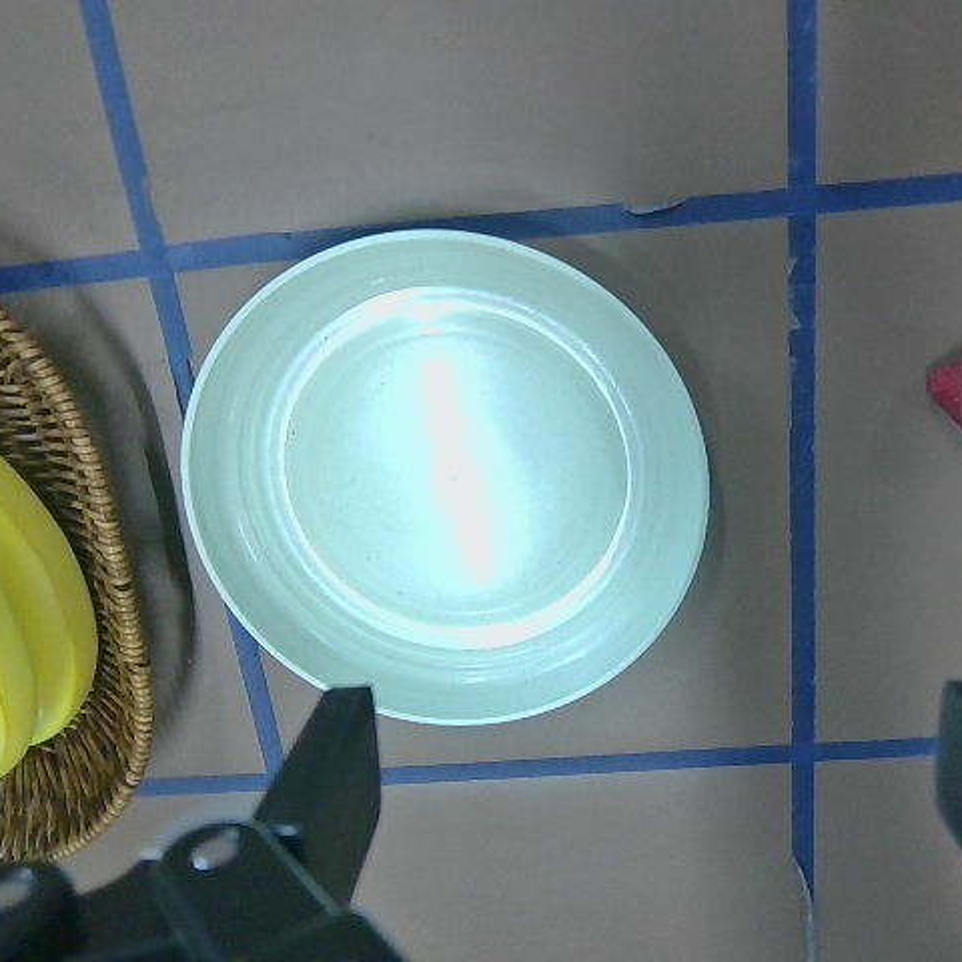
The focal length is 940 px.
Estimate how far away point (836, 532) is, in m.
0.377
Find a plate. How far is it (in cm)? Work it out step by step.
Location: (445, 455)
Endpoints: (183, 476), (706, 476)
Size in the image = 706 − 183 = 523 px
Actual size ≈ 19.6 cm
Distance from the camera = focal length × actual size / size in the image = 940 × 19.6 / 523 = 35.2 cm
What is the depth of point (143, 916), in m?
0.094
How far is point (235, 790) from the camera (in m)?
0.432
